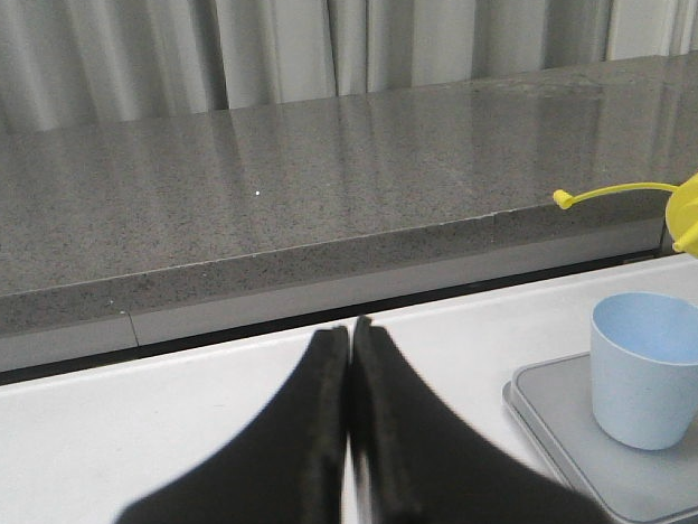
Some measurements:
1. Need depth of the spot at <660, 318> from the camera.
Approximately 37.0 centimetres.
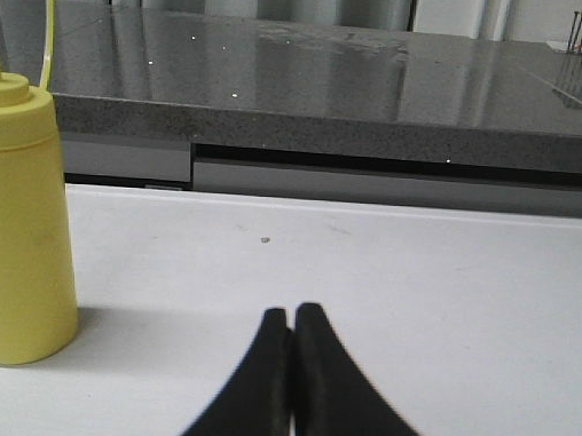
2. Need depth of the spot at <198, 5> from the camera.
Approximately 113.9 centimetres.
